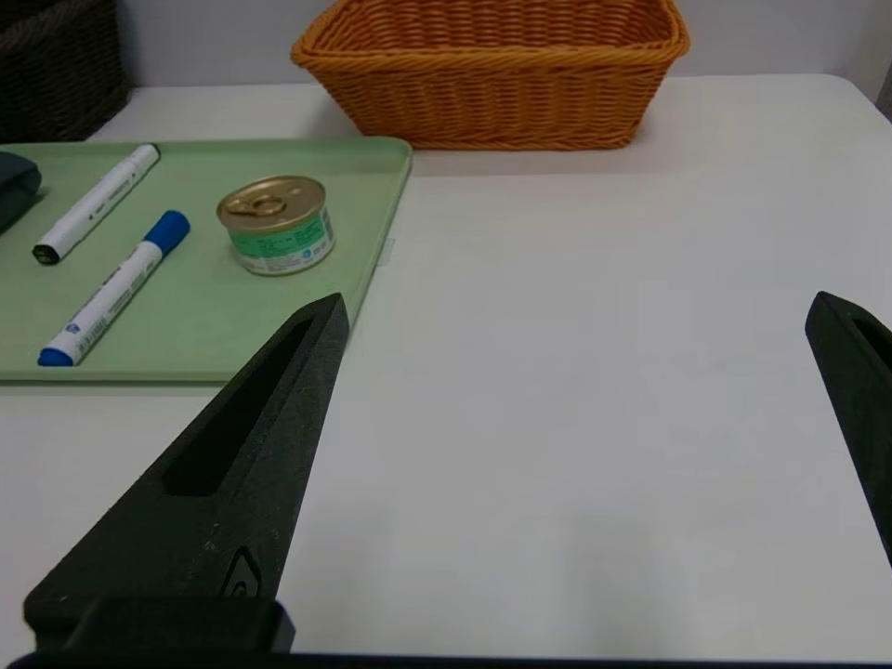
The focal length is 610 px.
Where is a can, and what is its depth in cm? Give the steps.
Pixel: (277, 224)
Edge pixels: (228, 236), (328, 216)
Size in pixels = sqrt((328 - 228)^2 + (236 - 216)^2) = 102 px
Physical size: about 5.8 cm
Distance from the camera = focal length * physical size / size in pixels = 610 * 5.8 / 102 = 34.7 cm
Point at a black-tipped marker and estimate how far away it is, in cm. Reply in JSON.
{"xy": [97, 201], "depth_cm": 42.8}
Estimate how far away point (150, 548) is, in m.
0.07
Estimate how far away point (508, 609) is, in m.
0.22
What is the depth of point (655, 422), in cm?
28.6
